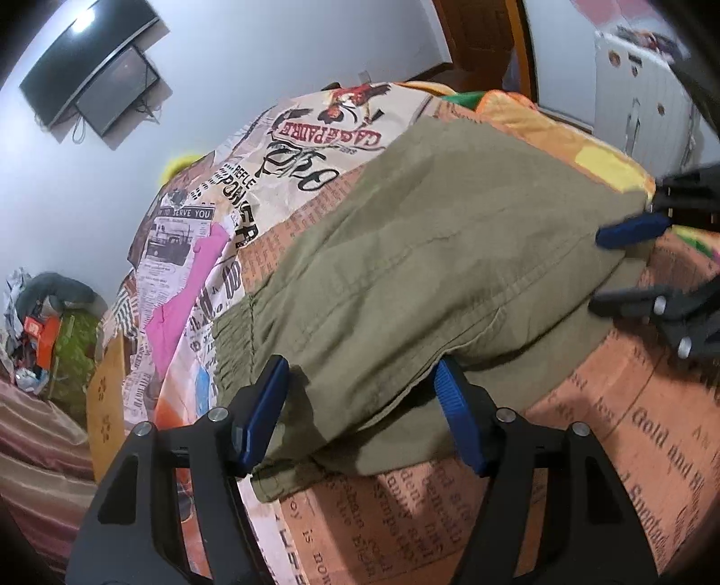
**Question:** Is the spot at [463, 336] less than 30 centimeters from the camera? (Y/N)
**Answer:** Y

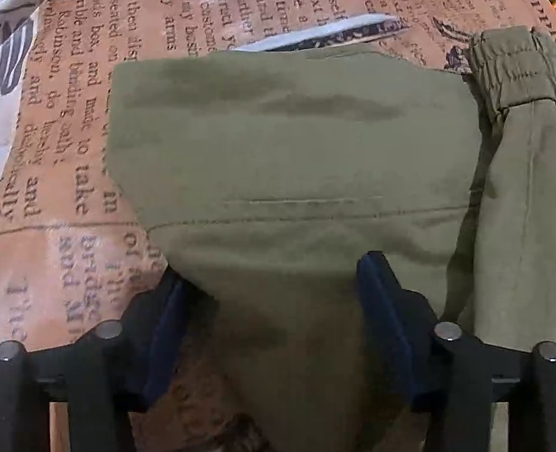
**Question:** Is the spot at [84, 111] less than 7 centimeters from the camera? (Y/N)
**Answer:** N

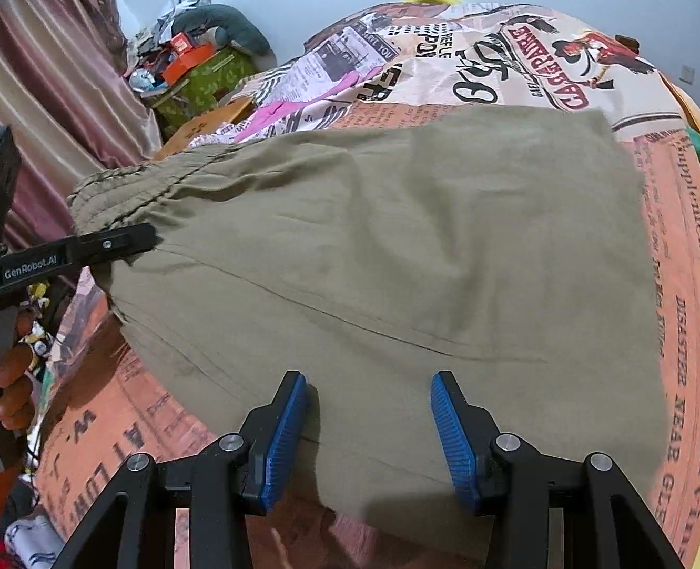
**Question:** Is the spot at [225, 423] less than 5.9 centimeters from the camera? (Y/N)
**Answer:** N

